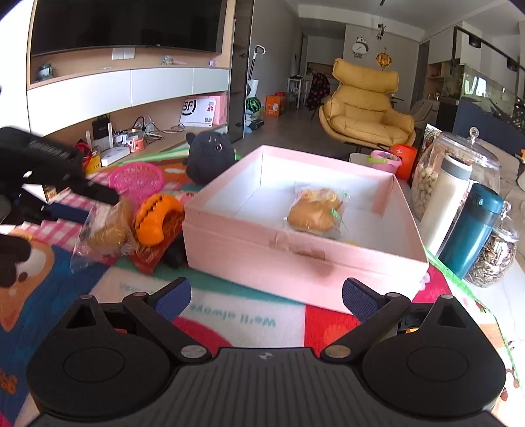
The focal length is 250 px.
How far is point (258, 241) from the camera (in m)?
0.184
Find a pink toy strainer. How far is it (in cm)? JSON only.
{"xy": [143, 180], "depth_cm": 32.1}
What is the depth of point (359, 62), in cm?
414.1
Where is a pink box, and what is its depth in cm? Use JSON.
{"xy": [239, 237], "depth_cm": 18.8}
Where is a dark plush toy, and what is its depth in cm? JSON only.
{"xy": [212, 154], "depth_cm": 32.1}
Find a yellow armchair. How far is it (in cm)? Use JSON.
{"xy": [345, 116], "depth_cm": 159.9}
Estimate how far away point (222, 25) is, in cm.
155.4
